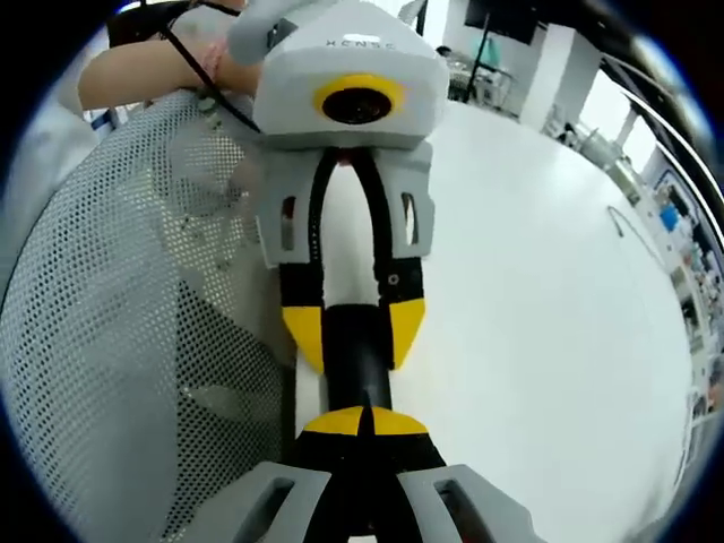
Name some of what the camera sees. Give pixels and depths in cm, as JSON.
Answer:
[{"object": "remote", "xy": [356, 364], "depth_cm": 13.7}, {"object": "white table", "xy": [543, 339], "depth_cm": 16.4}]

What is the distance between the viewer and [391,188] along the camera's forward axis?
10.5cm

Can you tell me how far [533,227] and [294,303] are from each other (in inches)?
11.14

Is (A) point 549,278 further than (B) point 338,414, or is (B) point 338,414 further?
(A) point 549,278

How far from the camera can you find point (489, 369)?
0.500 ft

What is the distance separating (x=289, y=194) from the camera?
0.326ft

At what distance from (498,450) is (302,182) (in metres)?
0.205

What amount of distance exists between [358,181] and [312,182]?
6.20 inches

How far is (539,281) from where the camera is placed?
194mm

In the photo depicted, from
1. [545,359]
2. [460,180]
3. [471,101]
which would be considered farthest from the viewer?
[471,101]

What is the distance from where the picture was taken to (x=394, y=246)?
0.115 m

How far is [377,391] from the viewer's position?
0.132 meters

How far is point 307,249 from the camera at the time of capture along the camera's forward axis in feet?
0.360

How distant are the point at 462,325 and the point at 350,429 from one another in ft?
0.397

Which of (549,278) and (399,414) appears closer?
(399,414)

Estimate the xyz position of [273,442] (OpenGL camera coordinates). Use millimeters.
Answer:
(-59, -98, -127)

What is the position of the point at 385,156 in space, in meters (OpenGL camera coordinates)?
(0.010, 0.064, -0.099)

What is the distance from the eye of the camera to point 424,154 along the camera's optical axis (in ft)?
0.328
